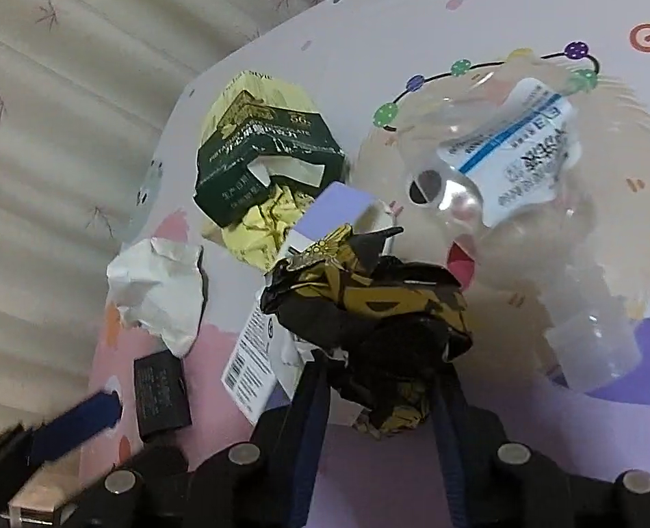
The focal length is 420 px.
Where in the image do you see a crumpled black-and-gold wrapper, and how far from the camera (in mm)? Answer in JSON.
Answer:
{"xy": [379, 310], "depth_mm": 105}

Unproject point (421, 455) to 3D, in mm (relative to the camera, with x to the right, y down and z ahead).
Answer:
(36, 76, 150)

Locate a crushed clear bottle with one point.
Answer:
(516, 160)

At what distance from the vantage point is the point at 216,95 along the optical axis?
0.44 m

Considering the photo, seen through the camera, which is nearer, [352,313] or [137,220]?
[352,313]

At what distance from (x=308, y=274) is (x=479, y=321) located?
74 millimetres

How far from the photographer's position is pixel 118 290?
0.899 ft

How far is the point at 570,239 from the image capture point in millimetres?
137

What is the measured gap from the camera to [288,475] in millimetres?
73

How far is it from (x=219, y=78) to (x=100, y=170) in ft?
0.74

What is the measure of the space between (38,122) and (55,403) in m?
0.37

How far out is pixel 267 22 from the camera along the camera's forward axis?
2.380 feet

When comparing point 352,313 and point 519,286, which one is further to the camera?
point 519,286

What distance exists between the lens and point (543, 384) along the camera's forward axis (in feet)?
0.42

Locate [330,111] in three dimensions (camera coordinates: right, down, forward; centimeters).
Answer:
(0.2, -10.2, 26.9)

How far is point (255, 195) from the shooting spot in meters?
0.21

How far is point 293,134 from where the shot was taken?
209mm

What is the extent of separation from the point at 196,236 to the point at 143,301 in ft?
0.26

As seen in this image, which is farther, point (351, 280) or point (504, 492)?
point (351, 280)
